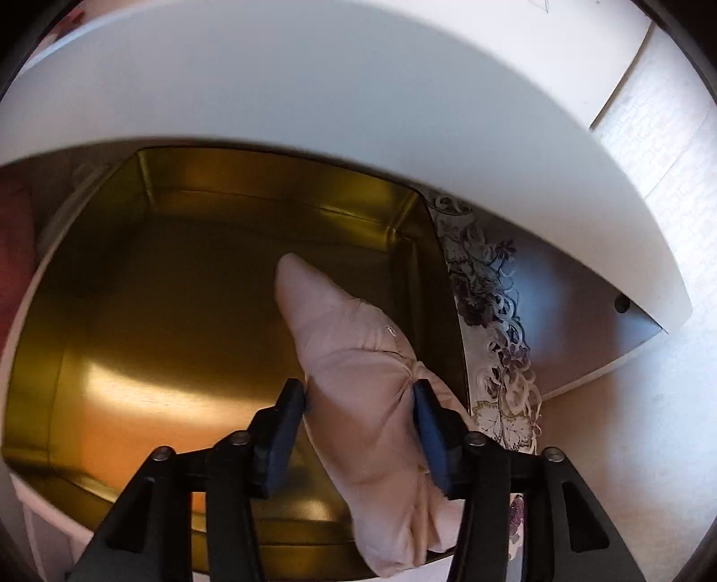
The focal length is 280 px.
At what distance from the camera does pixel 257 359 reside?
16.5cm

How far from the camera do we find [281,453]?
73 millimetres

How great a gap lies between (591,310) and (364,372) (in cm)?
20.1

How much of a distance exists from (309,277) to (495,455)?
0.121 m

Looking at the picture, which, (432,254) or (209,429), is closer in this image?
(209,429)

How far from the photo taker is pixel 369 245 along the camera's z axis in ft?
0.763

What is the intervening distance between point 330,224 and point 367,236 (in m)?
0.033

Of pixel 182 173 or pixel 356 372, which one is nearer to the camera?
pixel 356 372

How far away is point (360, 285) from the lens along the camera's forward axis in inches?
8.42

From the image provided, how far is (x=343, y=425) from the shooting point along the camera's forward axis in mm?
102

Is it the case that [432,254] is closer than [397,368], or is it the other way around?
[397,368]

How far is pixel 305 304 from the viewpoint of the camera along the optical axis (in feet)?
0.453

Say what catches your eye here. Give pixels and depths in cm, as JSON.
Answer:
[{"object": "open gold tin", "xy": [179, 314], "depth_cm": 16.0}, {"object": "rolled pale-pink garment", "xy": [359, 381], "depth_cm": 10.7}]

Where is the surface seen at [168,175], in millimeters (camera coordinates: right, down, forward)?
(-157, -111, 173)

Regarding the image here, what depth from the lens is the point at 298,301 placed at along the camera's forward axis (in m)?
0.141

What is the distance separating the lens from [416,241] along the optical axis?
8.53 inches

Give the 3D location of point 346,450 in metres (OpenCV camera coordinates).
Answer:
(-0.004, 0.057, 0.100)

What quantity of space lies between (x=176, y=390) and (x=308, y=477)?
96 mm
